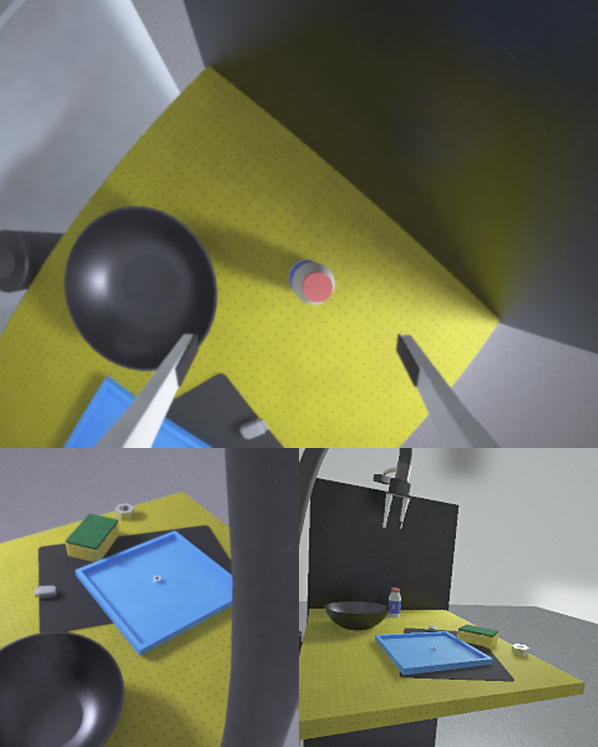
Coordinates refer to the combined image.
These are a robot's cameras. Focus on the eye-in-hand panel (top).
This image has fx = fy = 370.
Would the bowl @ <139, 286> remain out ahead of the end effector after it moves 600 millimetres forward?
No.
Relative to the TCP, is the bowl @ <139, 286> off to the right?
No.
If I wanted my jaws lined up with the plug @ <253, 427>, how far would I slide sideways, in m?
0.059 metres left.
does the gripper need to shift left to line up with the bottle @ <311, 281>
No.
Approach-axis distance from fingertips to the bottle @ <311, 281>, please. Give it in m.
~0.213 metres.
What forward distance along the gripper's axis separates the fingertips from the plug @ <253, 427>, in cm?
~25.1 centimetres.
